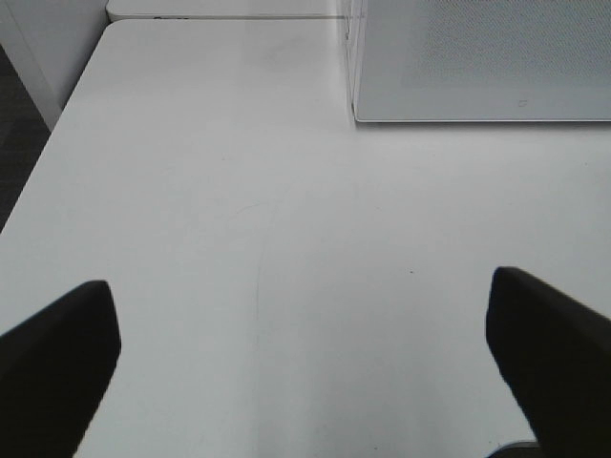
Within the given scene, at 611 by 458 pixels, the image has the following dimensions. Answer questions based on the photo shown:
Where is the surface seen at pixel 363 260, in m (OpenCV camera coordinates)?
(0.055, 0.048, 0.435)

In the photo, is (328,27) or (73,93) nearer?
(73,93)

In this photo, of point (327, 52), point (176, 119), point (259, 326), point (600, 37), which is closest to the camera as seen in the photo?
point (259, 326)

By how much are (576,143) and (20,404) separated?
0.58 metres

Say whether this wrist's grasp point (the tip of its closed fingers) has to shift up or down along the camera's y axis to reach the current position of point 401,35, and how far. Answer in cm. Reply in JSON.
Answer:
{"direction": "up", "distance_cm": 19.6}

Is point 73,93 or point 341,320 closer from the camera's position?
point 341,320

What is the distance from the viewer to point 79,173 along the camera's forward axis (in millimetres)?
520

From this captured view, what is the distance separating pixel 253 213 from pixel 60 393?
1.247 ft

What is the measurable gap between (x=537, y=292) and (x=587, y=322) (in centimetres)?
1.3

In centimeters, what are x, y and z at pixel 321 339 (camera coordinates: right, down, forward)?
(1.4, 10.7, 38.4)

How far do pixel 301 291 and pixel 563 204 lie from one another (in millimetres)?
278

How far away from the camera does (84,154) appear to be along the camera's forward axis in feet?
1.77

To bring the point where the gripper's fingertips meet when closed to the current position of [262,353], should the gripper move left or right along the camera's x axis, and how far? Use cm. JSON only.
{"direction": "left", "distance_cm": 3.3}

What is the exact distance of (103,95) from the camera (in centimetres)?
61.5

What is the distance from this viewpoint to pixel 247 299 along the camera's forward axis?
41.0 centimetres

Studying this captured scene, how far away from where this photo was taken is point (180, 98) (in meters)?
0.61

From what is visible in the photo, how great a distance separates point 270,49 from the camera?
685 mm

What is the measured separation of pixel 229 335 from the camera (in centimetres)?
38.7

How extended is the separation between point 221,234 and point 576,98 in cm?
40.7

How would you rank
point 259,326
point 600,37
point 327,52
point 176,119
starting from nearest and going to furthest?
1. point 259,326
2. point 600,37
3. point 176,119
4. point 327,52

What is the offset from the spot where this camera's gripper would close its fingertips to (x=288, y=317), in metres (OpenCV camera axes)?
(-0.013, 0.060, 0.277)

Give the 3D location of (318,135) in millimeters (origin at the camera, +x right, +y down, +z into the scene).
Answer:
(17, -86, 555)

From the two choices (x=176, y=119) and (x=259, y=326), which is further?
(x=176, y=119)

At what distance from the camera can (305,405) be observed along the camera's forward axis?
349 mm

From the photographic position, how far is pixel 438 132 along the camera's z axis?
550mm

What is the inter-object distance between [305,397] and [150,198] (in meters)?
0.26

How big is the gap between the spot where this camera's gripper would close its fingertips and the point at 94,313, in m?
0.05
